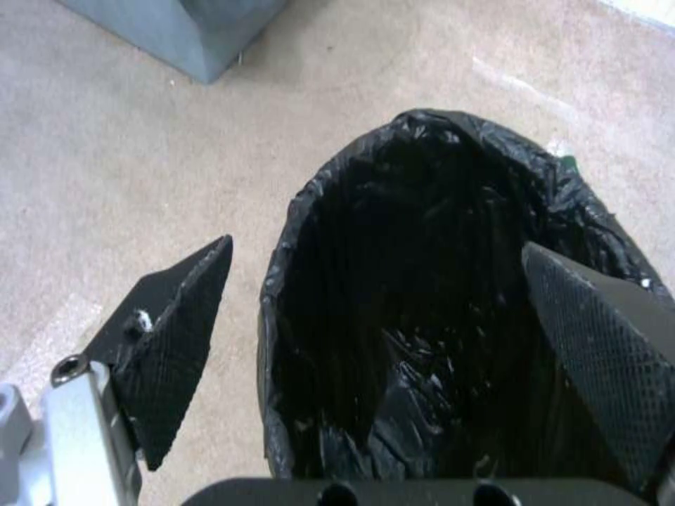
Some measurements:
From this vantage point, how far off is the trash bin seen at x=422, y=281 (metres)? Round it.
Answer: ~0.35 m
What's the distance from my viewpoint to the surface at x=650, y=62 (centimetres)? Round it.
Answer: ~81 cm
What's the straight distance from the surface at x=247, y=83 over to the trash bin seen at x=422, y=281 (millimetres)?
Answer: ~473 mm
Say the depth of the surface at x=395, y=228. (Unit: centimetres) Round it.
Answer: ~30 cm
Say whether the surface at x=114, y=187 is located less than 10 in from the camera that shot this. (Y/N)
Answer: N
